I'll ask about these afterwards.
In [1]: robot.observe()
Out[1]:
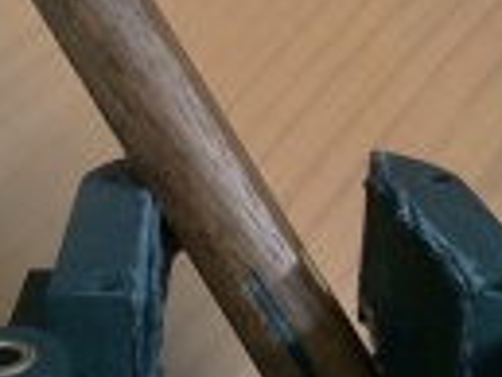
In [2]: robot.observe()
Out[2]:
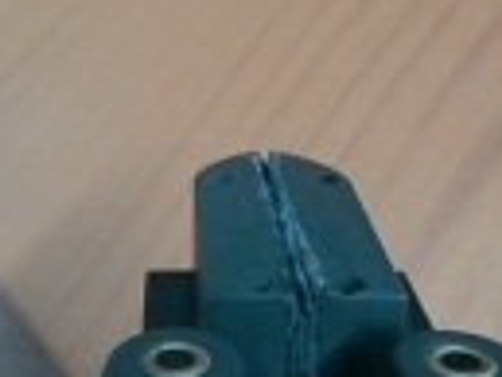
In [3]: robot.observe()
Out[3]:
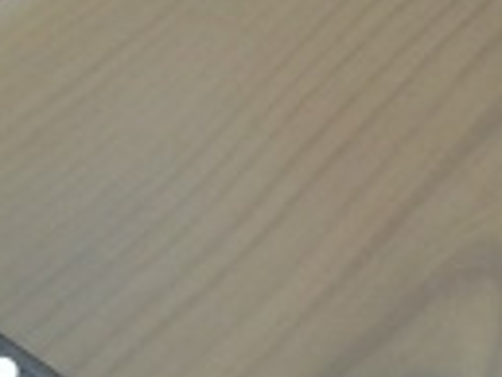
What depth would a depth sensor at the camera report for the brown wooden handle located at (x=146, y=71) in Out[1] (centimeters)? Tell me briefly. The brown wooden handle located at (x=146, y=71) in Out[1] sits about 8.6cm away.
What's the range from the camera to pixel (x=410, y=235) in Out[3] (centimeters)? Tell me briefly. Approximately 19.3cm.
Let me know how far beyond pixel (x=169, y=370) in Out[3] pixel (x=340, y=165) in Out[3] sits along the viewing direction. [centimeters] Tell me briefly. It's 4.1cm deeper.
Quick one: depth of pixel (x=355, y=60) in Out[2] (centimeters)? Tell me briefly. 18.6cm.
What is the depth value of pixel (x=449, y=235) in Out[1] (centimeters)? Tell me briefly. Estimated at 8.4cm.
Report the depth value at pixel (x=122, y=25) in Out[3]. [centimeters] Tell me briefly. I'd estimate 21.8cm.
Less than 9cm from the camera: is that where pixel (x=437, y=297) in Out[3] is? No.
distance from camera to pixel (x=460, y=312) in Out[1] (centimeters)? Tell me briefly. It's roughly 7.5cm from the lens.
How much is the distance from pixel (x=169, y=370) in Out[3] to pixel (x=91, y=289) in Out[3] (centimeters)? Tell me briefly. 2.3cm or so.
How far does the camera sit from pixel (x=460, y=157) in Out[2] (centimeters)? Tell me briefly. About 18.1cm.
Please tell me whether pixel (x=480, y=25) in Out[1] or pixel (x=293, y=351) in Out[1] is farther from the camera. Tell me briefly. The more distant is pixel (x=480, y=25) in Out[1].
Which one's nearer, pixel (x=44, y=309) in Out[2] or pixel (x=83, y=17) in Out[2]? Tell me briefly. Pretty sure it's pixel (x=44, y=309) in Out[2].
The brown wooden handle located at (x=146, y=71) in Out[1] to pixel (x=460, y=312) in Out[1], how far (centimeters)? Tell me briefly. That's roughly 3.8cm.
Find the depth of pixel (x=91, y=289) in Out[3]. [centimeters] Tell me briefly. Looks like 16.9cm.
